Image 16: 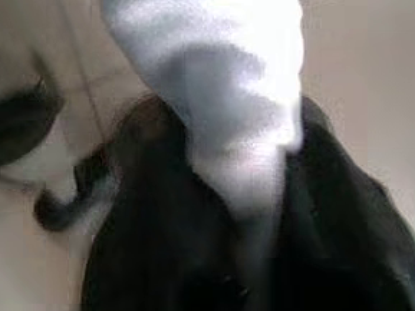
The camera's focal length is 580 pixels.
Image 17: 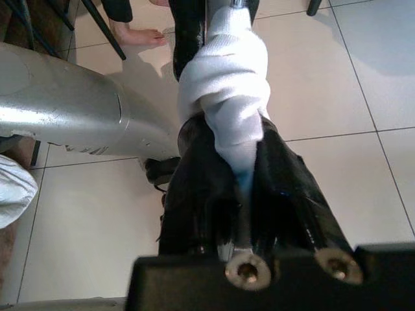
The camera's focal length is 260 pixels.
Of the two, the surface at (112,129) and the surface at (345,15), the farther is the surface at (345,15).
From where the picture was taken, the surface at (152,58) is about 97cm away.
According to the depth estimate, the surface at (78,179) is 87cm from the camera.
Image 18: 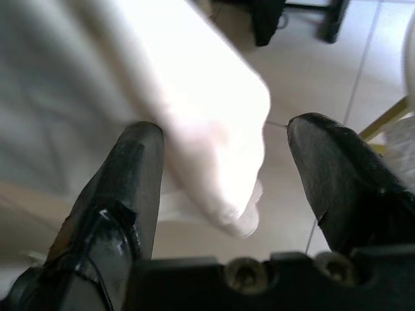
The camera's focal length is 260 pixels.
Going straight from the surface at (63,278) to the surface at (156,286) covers 3cm.
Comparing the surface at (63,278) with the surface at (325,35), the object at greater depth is the surface at (325,35).
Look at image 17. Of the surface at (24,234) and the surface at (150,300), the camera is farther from the surface at (24,234).
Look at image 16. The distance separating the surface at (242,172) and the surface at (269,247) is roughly 1cm.
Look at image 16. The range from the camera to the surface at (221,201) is 7cm.
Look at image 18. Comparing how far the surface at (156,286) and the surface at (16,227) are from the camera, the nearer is the surface at (156,286).
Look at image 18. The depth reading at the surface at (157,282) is 7cm.
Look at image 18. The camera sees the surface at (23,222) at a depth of 83cm.
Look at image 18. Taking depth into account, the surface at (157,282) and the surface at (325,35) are 100cm apart.
